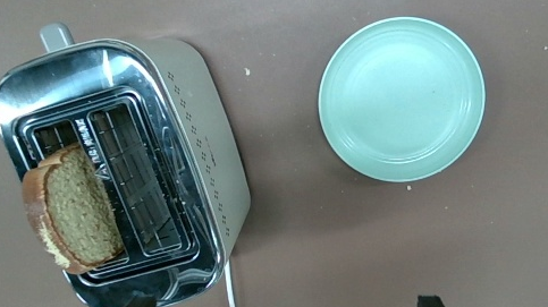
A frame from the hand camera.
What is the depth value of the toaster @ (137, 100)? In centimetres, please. Roughly 36.4 cm
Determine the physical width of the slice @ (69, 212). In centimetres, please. Roughly 6.8 cm
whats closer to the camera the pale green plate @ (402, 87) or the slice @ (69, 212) The slice
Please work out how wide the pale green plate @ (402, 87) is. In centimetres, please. Roughly 19.8 cm
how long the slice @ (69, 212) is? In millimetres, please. Roughly 100 mm
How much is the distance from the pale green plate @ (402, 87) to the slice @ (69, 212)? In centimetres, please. Roughly 37.7 cm
